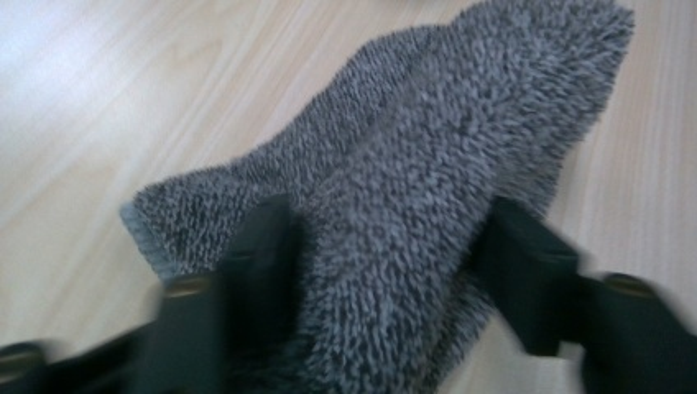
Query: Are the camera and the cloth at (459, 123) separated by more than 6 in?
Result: no
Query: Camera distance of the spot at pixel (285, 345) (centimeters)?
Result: 7.5 cm
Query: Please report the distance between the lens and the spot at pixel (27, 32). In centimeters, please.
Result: 19.0 cm
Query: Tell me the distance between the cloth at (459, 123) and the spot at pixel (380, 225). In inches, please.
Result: 1.3 in
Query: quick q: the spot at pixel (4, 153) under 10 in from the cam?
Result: yes
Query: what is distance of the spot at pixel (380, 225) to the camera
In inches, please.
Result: 3.1 in
